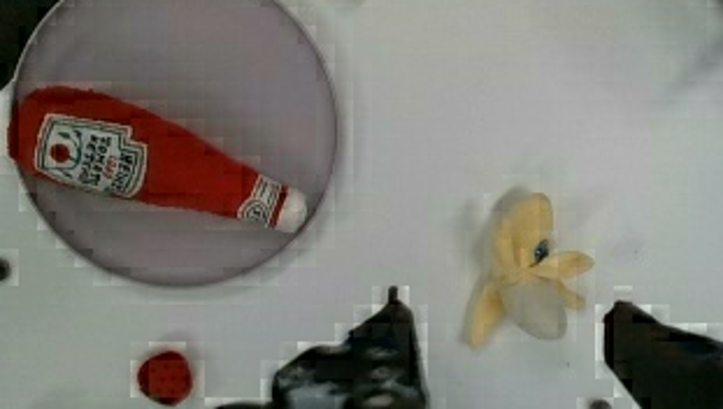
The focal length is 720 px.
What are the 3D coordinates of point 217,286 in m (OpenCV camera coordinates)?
(-0.113, 0.065, 0.565)

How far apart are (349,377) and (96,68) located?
49.3cm

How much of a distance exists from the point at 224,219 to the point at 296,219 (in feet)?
0.185

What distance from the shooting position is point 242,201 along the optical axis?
1.740 feet

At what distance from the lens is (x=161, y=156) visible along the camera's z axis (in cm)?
51.7

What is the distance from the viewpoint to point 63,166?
51.1 centimetres

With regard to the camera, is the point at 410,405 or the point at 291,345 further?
the point at 291,345

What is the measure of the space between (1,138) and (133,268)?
5.84 inches

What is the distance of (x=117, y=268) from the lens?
555 millimetres

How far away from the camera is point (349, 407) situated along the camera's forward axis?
0.356ft

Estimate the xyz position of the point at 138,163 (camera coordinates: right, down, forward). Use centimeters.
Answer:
(-15.8, -2.9, 51.3)

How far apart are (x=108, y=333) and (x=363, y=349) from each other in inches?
18.90

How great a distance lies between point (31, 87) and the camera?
53.8cm

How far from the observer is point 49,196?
54.5 cm

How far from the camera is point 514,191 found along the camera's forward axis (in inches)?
22.35

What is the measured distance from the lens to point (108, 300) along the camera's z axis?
565 mm

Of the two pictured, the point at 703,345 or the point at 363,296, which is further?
the point at 363,296

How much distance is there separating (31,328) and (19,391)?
50 millimetres

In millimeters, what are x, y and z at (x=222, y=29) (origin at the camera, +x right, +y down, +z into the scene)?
(-109, -138, 567)

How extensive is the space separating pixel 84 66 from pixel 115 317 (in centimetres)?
19.4
